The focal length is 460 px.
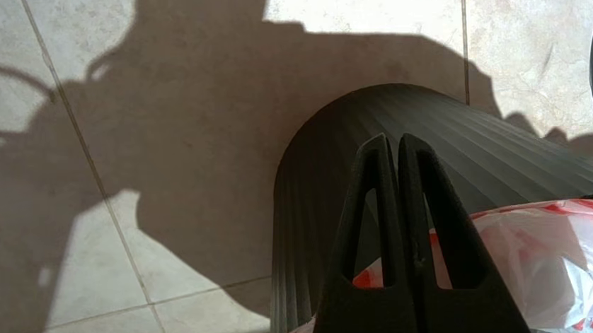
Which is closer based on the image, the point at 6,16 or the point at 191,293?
the point at 6,16

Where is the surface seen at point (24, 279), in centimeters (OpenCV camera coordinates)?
(-22.0, 9.3, 40.3)

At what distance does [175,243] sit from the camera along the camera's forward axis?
40.4cm

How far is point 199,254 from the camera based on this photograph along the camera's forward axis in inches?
16.14

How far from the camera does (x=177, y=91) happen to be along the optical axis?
355mm

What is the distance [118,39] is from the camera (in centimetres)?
33.8

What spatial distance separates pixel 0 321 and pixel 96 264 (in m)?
0.096

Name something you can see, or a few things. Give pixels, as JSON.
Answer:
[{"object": "black ribbed bin", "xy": [465, 151]}]

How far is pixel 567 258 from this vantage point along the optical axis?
114 mm

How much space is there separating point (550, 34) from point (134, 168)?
0.355 metres

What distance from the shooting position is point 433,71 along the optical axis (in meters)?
0.365

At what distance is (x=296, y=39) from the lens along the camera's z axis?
1.139 ft

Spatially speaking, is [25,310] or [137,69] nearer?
[137,69]

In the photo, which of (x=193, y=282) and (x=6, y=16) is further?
(x=193, y=282)

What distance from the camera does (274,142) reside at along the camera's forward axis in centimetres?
37.7

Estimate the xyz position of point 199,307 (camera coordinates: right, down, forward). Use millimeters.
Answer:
(-86, 129, 431)

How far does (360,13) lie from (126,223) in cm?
25.1

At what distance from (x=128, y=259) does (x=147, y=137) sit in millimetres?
111
